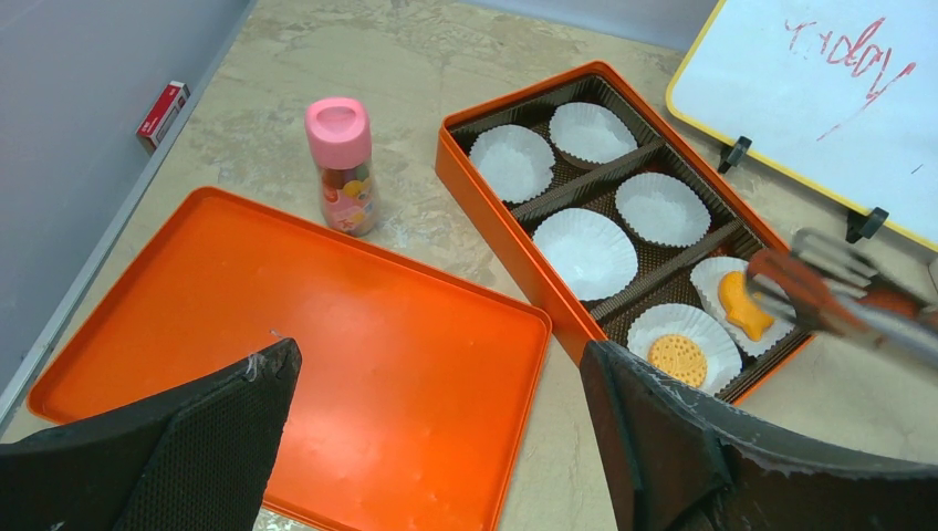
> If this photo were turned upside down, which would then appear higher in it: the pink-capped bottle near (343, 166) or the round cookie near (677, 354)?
the round cookie
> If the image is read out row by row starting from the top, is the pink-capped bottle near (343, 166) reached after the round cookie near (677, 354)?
no
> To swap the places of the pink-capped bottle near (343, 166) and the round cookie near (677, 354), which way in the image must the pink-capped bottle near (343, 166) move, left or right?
right
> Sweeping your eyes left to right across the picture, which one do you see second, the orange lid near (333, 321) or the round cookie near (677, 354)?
the round cookie
